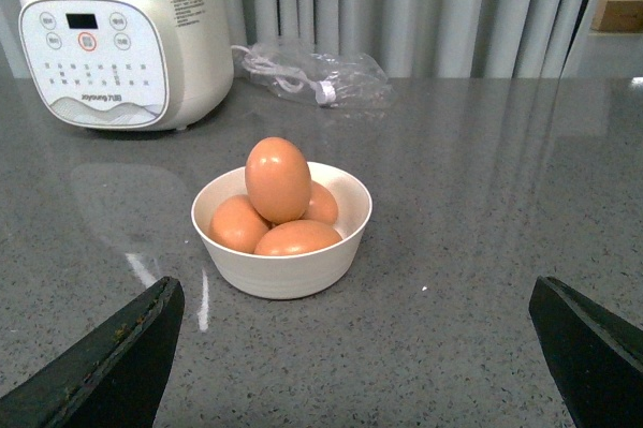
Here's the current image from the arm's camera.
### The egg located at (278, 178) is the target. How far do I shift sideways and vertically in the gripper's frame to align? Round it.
Left: 0.03 m and down: 0.05 m.

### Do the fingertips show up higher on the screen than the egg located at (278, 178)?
Nope.

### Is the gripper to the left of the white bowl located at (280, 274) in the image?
Nope.

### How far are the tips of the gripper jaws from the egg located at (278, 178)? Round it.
0.17 m.

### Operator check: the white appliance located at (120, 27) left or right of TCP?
Left.

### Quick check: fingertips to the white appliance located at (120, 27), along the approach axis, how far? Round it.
0.36 m.

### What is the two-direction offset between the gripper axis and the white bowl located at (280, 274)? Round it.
Left: 0.03 m and down: 0.09 m.

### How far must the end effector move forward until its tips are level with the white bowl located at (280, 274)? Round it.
0.11 m.

